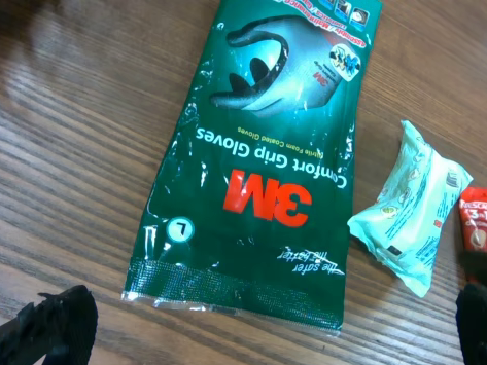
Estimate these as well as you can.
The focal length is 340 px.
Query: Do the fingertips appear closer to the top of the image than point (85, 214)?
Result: Nope.
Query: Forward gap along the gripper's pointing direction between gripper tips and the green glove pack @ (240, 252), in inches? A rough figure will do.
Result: In the pointing direction, the distance still to close between the jaws and the green glove pack @ (240, 252) is 4 in.
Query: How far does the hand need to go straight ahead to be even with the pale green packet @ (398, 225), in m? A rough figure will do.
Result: The approach depth from the fingertips to the pale green packet @ (398, 225) is about 0.13 m.
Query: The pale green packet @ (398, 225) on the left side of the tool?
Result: nope
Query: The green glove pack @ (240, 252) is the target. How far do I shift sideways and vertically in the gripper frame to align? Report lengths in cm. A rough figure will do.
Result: The alignment correction needed for the green glove pack @ (240, 252) in the gripper's frame is 3 cm left and 6 cm down.
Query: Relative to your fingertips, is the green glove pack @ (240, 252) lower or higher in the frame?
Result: In the frame, the green glove pack @ (240, 252) appears higher than the fingertips.
